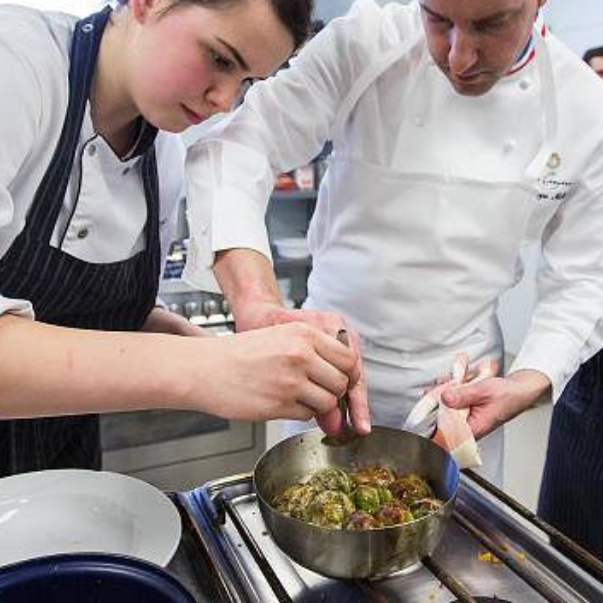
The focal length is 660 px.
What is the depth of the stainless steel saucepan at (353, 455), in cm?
63.8
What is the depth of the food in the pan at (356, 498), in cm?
75.8
